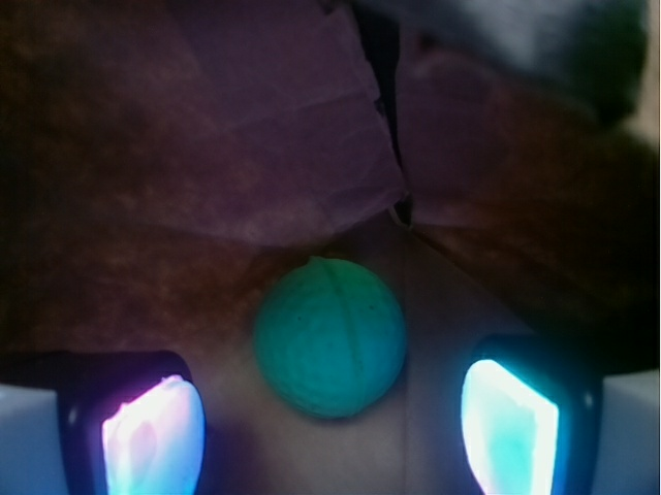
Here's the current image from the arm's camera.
(1) Guess how far the spot at (414,342) is from the lens.
Solution: 9.6 cm
(2) What's the depth of the spot at (355,409) in this frame?
Solution: 8.3 cm
(3) Tell me the distance from the viewpoint to the spot at (459,327).
Solution: 9.5 cm
(4) In three-dimensional space, how far apart are the spot at (414,342) and the spot at (414,317)?
Solution: 0.8 cm
